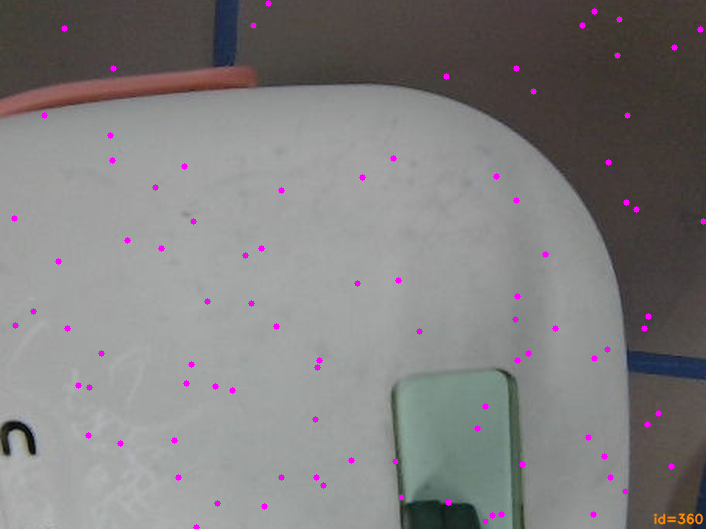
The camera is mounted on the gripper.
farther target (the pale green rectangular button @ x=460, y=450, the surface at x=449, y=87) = surface at x=449, y=87
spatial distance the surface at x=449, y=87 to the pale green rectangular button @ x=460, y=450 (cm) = 20.3
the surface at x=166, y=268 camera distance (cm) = 14.7
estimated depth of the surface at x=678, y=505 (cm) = 33.3
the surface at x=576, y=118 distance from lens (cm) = 30.7
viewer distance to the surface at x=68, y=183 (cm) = 14.9
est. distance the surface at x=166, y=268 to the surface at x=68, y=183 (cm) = 2.7
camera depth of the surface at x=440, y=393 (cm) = 14.5
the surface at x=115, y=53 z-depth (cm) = 32.8
